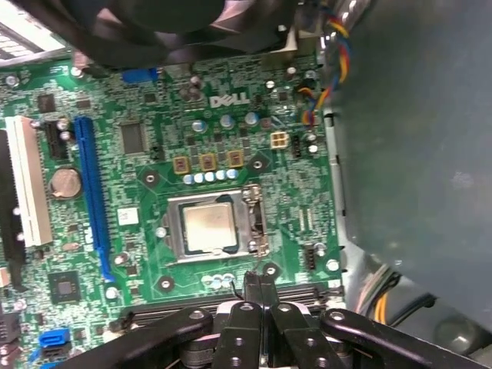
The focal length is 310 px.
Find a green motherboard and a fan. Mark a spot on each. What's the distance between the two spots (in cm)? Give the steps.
Green motherboard: at (209, 157), depth ≈ 20.5 cm
Fan: at (121, 34), depth ≈ 14.0 cm
Difference across the image ≈ 6.1 cm
Depth difference = 20.5 - 14.0 = 6.5 cm
Straight-line distance = √(difference across the image² + depth difference²) = √(6.1² + 6.5²) = 8.9 cm
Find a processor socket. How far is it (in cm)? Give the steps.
Position in the image: (212, 226)
Edges: (169, 230), (264, 218)
Size in pixels = √((264 - 169)² + (230 - 218)²) = 96 px
Physical size ≈ 6.6 cm
Depth = focal length · physical size / size in pixels = 310 · 6.6 / 96 = 21.3 cm
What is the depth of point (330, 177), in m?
0.21
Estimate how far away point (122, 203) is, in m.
0.21
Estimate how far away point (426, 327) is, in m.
0.23
